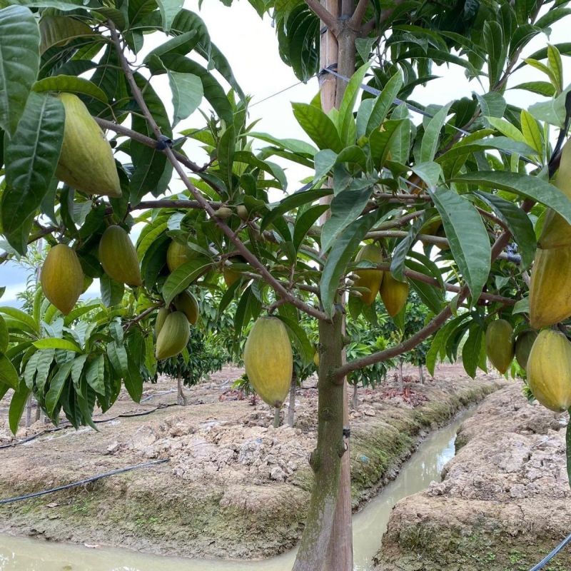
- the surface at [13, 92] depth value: 34.1 inches.
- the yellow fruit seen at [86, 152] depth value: 41.0 inches.
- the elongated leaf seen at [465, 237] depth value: 40.5 inches.
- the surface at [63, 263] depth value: 54.0 inches.
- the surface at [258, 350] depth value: 56.8 inches.
